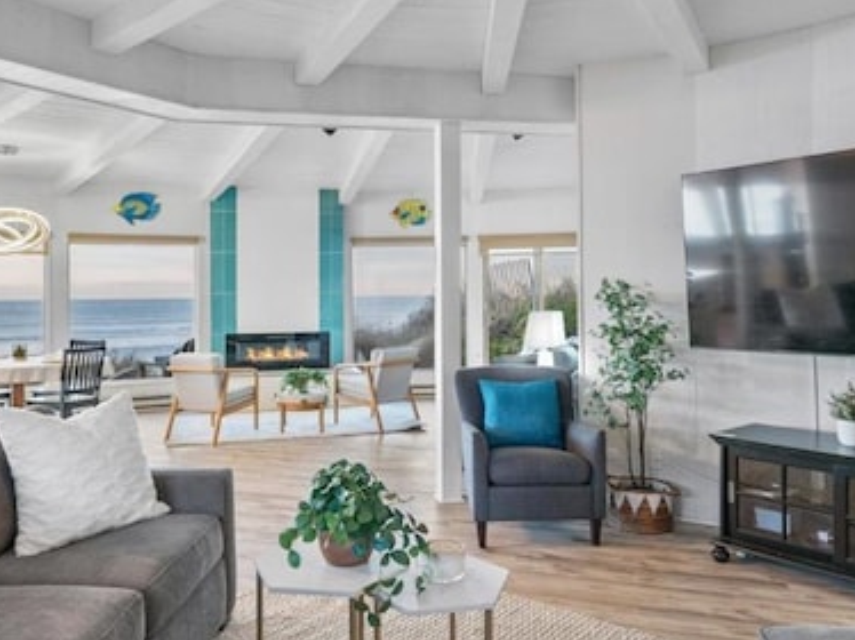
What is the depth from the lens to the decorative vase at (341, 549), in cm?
239.7
